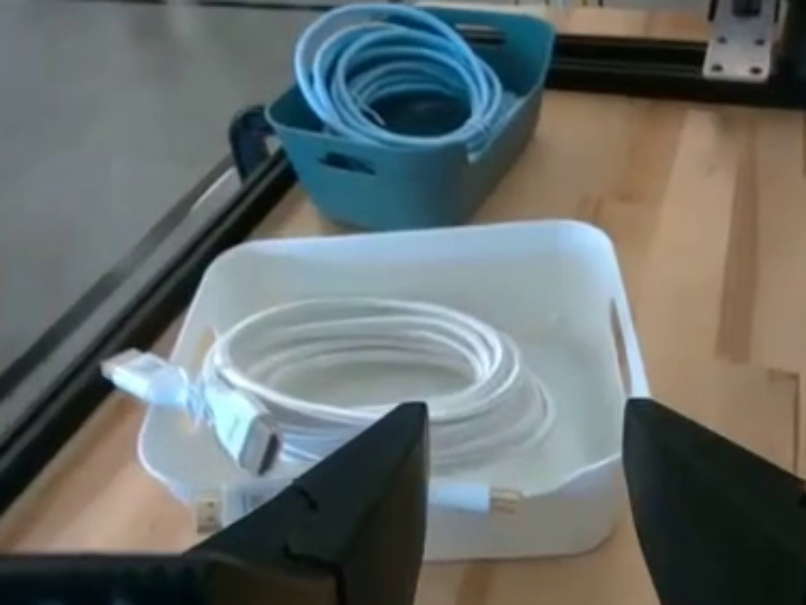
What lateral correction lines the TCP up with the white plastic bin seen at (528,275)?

right by 2.2 cm

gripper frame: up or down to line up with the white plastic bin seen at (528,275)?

down

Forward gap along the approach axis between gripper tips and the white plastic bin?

23.5 cm

